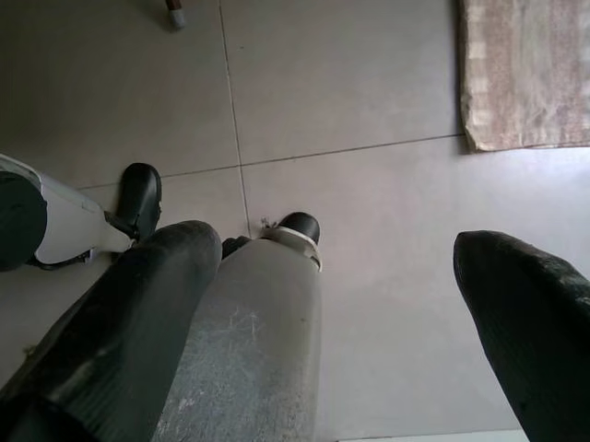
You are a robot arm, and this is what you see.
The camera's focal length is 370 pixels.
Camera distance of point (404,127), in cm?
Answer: 60.1
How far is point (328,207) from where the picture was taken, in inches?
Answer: 24.3
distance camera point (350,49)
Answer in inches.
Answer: 23.4
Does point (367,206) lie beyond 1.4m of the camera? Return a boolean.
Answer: false
